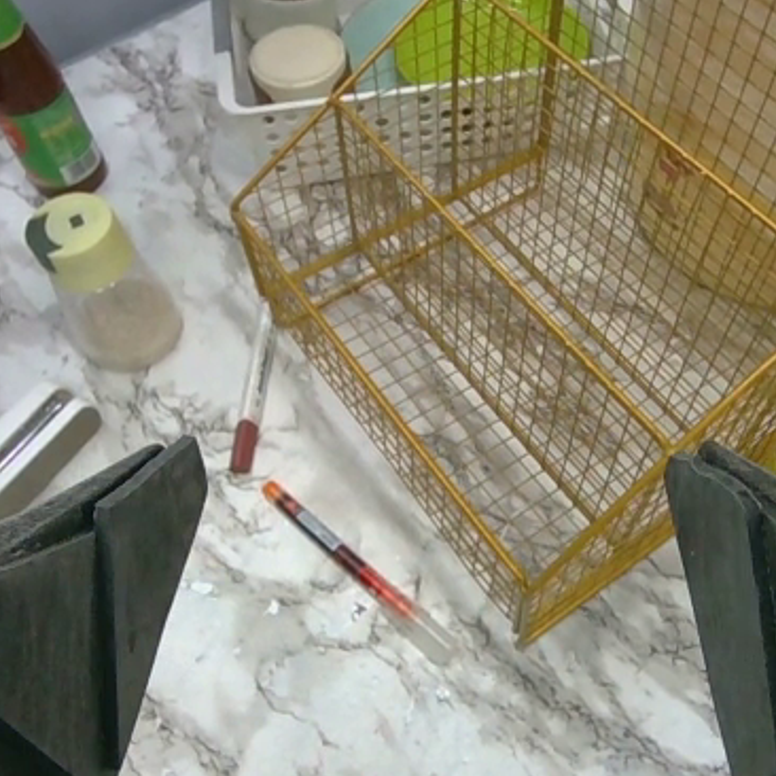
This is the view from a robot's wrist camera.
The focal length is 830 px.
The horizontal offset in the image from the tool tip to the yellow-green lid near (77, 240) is 0.20m to the left.
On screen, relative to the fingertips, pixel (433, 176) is higher.
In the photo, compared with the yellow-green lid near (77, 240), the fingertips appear lower.
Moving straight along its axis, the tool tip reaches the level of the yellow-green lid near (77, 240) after 0.25m.
